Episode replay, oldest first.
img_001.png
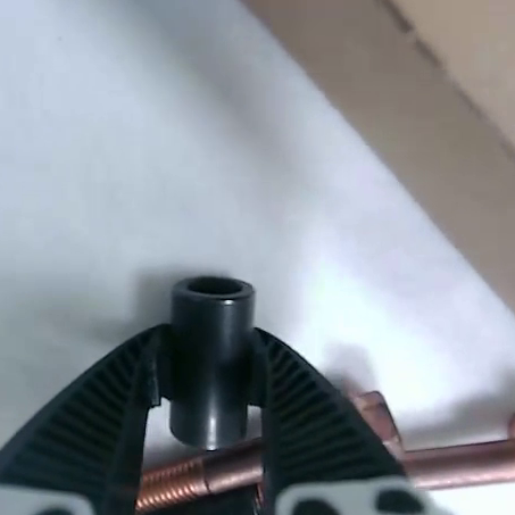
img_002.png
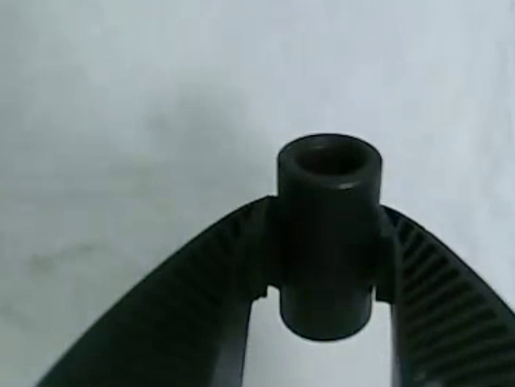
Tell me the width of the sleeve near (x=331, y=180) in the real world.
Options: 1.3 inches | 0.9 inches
0.9 inches
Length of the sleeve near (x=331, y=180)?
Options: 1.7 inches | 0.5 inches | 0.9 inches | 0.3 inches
1.7 inches
